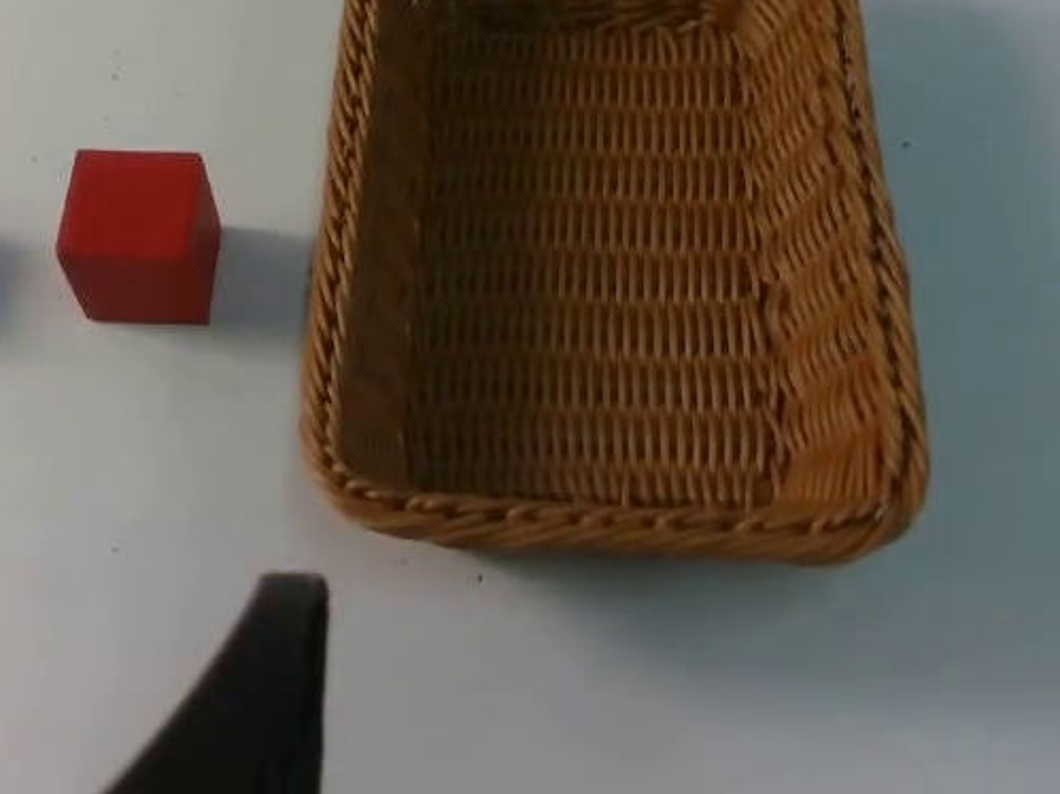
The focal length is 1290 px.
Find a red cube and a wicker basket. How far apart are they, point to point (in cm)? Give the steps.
Red cube: pixel (137, 247), depth ≈ 47.8 cm
Wicker basket: pixel (608, 294), depth ≈ 51.6 cm
Offset in the image plane ≈ 18.2 cm
Depth offset = 51.6 − 47.8 = 3.8 cm
Straight-line distance = √(offset in the image plane² + depth offset²) = √(18.2² + 3.8²) = 18.6 cm
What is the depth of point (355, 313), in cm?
45.4
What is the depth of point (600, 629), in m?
0.450
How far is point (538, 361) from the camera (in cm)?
50.1
